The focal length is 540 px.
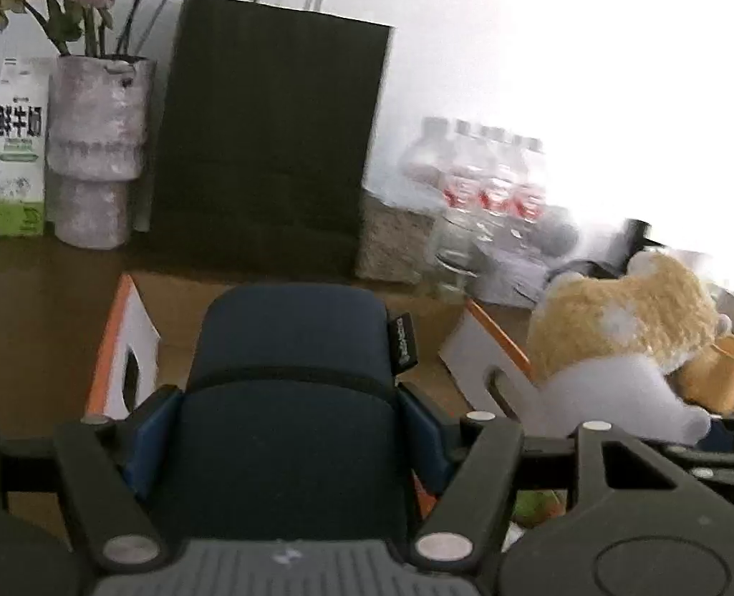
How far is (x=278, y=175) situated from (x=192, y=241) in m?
0.136

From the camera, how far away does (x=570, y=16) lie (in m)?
0.721

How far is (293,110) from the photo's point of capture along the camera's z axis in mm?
597

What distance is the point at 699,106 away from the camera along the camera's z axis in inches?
33.31

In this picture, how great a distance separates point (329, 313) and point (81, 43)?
0.570 meters

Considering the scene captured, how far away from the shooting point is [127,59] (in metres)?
0.526

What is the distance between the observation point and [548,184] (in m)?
0.842

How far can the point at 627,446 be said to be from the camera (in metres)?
0.089

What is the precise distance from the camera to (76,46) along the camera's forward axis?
0.519 m

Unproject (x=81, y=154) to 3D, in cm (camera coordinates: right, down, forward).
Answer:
(-33.3, -16.8, 54.9)

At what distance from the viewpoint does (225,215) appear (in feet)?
2.075

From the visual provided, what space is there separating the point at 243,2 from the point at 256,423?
0.573 m

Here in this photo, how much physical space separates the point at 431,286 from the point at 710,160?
2.265ft

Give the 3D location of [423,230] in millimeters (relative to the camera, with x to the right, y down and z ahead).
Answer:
(76, -88, 707)

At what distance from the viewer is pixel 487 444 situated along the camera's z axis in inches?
3.74

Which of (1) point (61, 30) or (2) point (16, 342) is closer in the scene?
(2) point (16, 342)

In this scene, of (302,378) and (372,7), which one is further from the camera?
(372,7)

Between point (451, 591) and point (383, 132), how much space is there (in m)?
0.743

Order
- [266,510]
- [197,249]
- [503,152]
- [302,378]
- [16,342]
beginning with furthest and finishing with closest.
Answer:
[503,152]
[197,249]
[16,342]
[302,378]
[266,510]

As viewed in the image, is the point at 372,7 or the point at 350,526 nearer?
the point at 350,526

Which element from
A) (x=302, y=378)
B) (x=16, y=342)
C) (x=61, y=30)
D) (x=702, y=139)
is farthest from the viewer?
(x=702, y=139)

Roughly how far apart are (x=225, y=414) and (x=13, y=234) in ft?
2.092

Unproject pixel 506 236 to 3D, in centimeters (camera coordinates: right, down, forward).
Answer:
(21.4, -9.1, 79.5)
